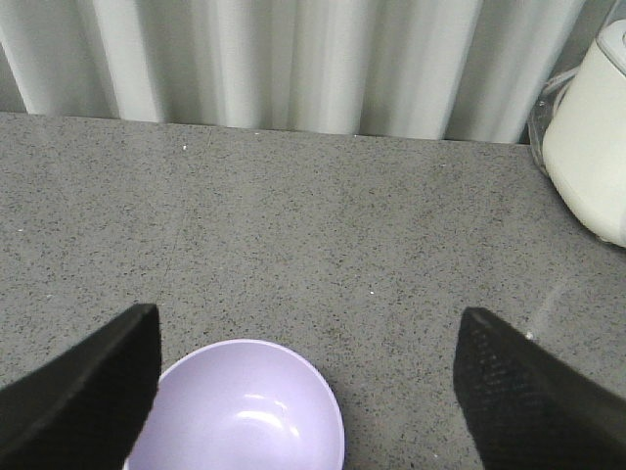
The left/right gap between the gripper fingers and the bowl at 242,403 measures 5.0 cm left.
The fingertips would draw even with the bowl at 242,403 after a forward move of 18.8 cm.
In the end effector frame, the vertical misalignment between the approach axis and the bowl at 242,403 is 18.5 cm down.
